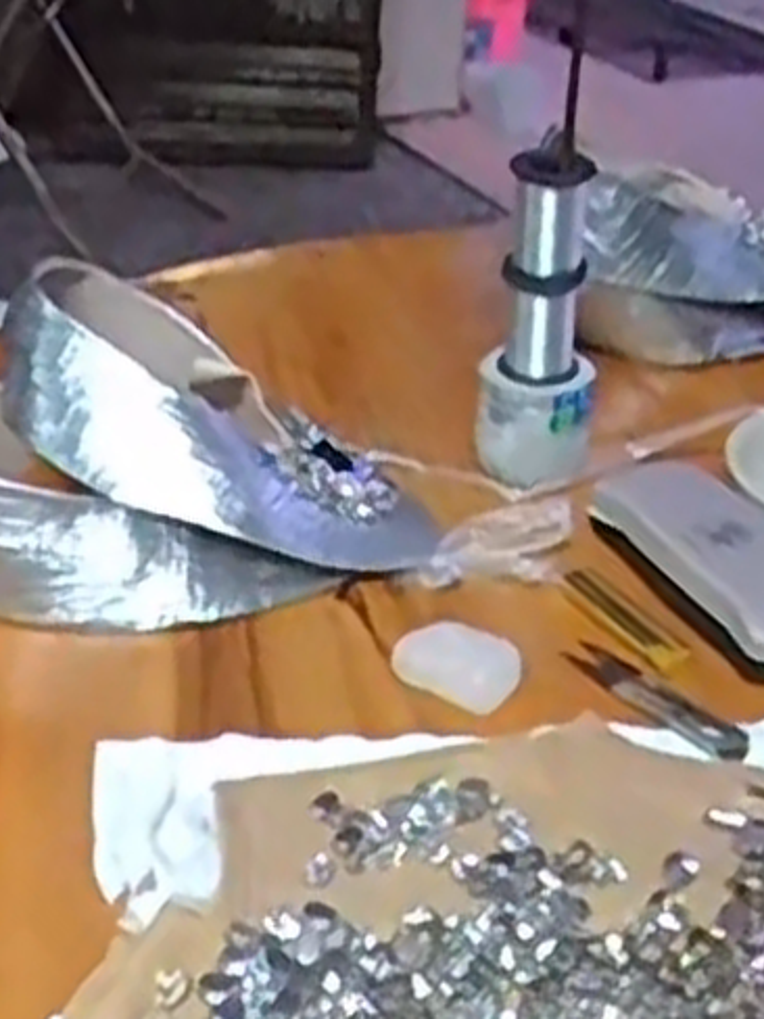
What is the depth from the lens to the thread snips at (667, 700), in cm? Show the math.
Edge pixels: (566, 653), (744, 757)
Actual size across the view ≈ 9.0 cm
Size in pixels = √((744 − 566)² + (757 − 653)²) = 206 px
Focal length ≈ 1540 px
Depth = focal length × actual size / size in pixels = 1540 × 9.0 / 206 = 67.3 cm
